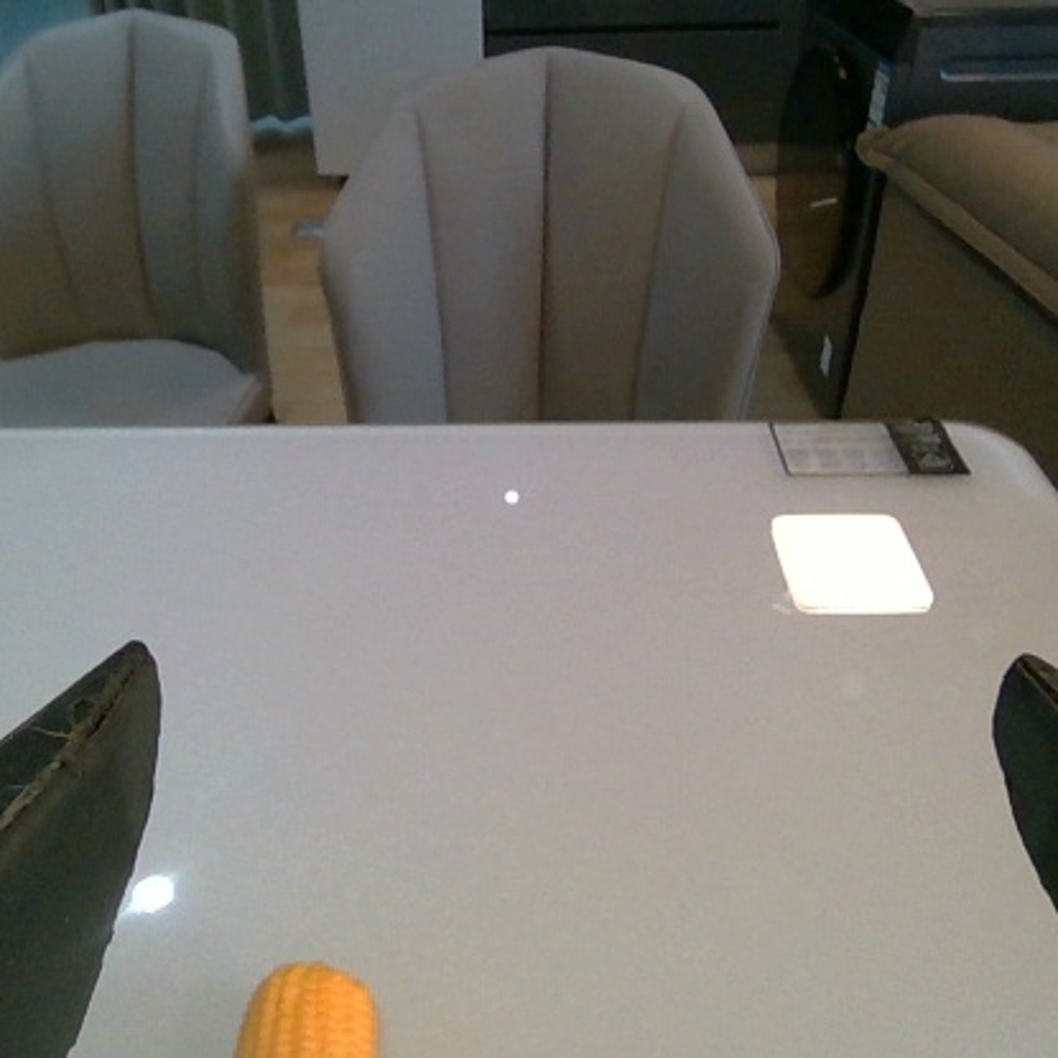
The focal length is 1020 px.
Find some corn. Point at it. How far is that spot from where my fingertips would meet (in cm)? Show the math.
Where the fingertips would meet: at (572, 686), depth ≈ 10.0 cm
Corn: at (307, 1008), depth ≈ 34.1 cm
Forward = object depth − fingertip depth = 34.1 − 10.0 = 24.1 cm
Right of the fingertips ≈ -7.1 cm
Down from the fingertips ≈ 16.4 cm
Straight-line distance = √(forward² + right² + down²) = √(24.1² + (-7.1)² + 16.4²) = 30.0 cm
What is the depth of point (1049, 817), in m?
0.09
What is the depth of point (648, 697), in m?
0.58
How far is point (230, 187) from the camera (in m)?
1.33
